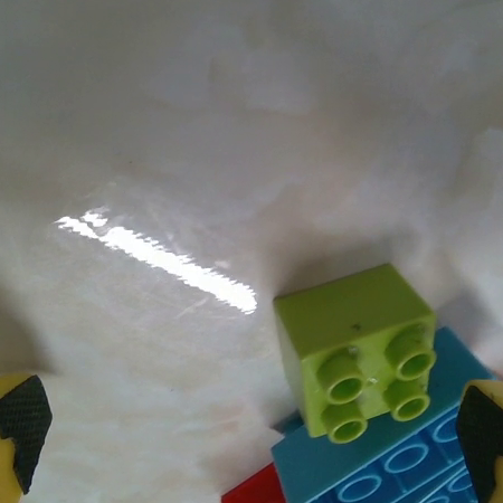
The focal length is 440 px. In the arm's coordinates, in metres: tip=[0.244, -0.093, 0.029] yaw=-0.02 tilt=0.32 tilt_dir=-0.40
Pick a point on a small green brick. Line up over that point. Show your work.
Small green brick: at (356, 347)
Going straight down, the gripper lands at: (229, 338)
Gap right in the image ≈ 0.023 m
Gap up in the image ≈ 0.009 m (measured parallel to the ground, though from here the point appears below the landing spot)
Image right, in the arm's axes = (cos(yaw), sin(yaw)) = (cos(-0.02), sin(-0.02)) = (1.000, -0.020)
Image up, in the arm's axes = (-sin(yaw), cos(yaw)) = (0.020, 1.000)
Move = gap right × image right + gap up × image up = 0.023 × (1.000, -0.020) + 0.009 × (0.020, 1.000) = (0.023, 0.009) m
Goal = tip + move = (0.244, -0.093) + (0.023, 0.009) = (0.267, -0.084) m
Distance to move = √(0.023² + 0.009²) = 0.025 m
Lined up before the move (within 0.02 m)? 0.025 ≥ 0.02, so no
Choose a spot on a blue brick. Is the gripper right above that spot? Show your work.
Blue brick: at (400, 459)
Going straight down, the gripper lands at: (229, 338)
Gap right in the image ≈ 0.044 m
Gap up in the image ≈ -0.039 m
Image right, in the arm's axes = (cos(yaw), sin(yaw)) = (cos(-0.02), sin(-0.02)) = (1.000, -0.020)
Image up, in the arm's axes = (-sin(yaw), cos(yaw)) = (0.020, 1.000)
Move = gap right × image right + gap up × image up = 0.044 × (1.000, -0.020) + (-0.039) × (0.020, 1.000) = (0.043, -0.040) m
Goal = tip + move = (0.244, -0.093) + (0.043, -0.040) = (0.287, -0.133) m
Distance to move = √(0.043² + (-0.040)²) = 0.059 m
Lined up (within 0.02 m)? 0.059 ≥ 0.02, so no
